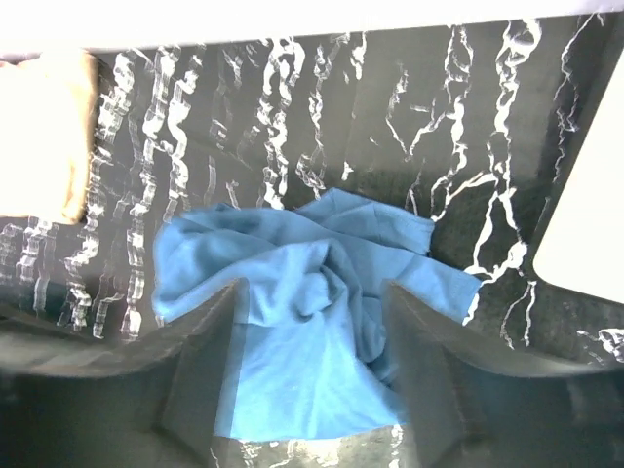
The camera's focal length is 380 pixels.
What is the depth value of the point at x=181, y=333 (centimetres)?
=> ~9 centimetres
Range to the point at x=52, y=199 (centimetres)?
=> ~51 centimetres
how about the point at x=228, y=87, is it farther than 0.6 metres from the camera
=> No
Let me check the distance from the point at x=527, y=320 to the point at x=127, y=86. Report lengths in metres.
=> ~0.51 metres
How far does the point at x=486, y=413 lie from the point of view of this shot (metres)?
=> ~0.06 metres
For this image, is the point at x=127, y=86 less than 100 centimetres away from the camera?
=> Yes
